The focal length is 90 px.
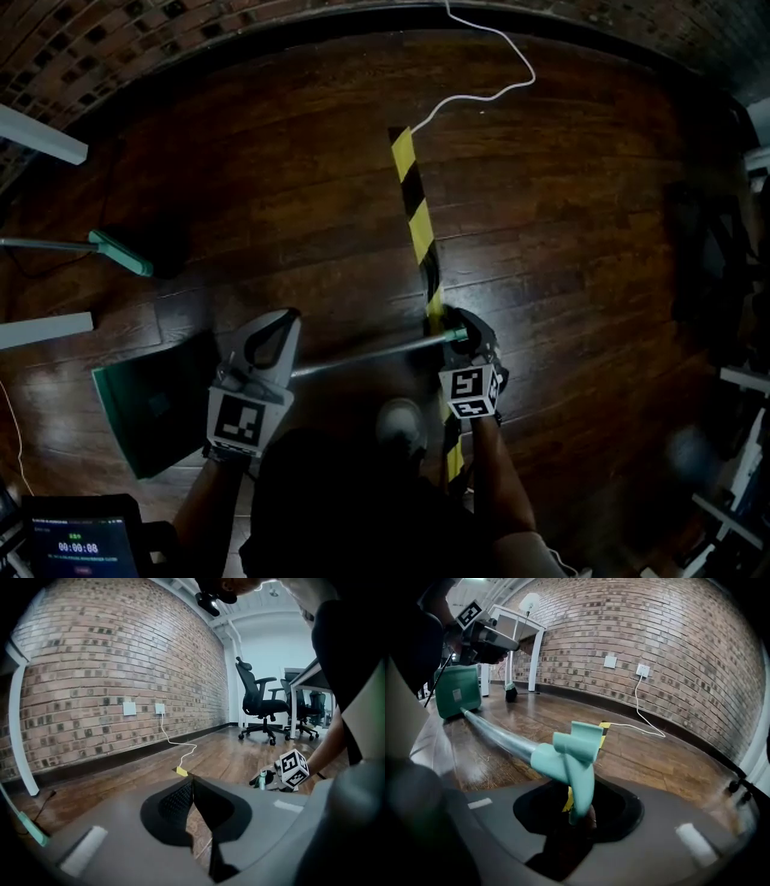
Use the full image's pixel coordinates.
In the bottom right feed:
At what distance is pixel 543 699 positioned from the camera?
65.7cm

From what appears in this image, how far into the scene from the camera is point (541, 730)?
284 mm

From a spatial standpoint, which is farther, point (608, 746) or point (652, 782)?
point (608, 746)

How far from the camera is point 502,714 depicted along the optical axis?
12.89 inches

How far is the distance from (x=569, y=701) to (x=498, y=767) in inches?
27.68

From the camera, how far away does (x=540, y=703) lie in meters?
0.548

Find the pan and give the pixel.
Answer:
(457, 695)

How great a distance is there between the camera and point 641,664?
0.498 metres

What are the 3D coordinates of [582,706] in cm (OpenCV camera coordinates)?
(3.2, -18.3, 67.6)

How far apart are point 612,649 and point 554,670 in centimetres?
57.5

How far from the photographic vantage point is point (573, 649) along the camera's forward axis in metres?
0.659

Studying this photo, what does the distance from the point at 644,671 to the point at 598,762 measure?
734 mm

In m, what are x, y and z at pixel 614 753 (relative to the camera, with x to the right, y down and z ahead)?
(0.099, 0.065, 0.236)

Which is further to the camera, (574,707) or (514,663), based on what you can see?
(514,663)

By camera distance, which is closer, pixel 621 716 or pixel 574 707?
pixel 574 707

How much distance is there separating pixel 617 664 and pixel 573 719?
0.586 metres

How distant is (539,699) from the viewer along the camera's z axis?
2.143 feet

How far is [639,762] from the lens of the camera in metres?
0.215
